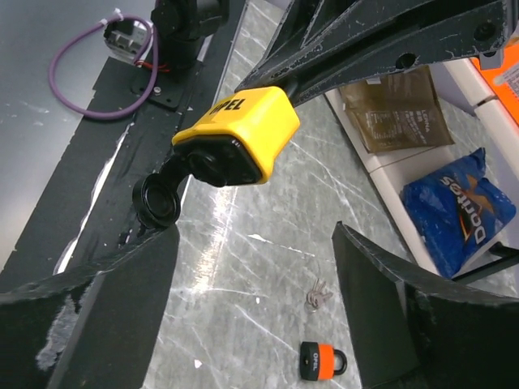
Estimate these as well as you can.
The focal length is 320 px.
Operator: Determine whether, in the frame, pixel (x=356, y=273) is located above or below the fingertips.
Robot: In the frame, pixel (x=356, y=273) is below the fingertips.
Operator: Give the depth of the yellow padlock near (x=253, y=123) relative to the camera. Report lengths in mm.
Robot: It's about 118 mm away.
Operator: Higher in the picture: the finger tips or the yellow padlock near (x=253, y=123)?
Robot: In the picture, the yellow padlock near (x=253, y=123) appears higher than the finger tips.
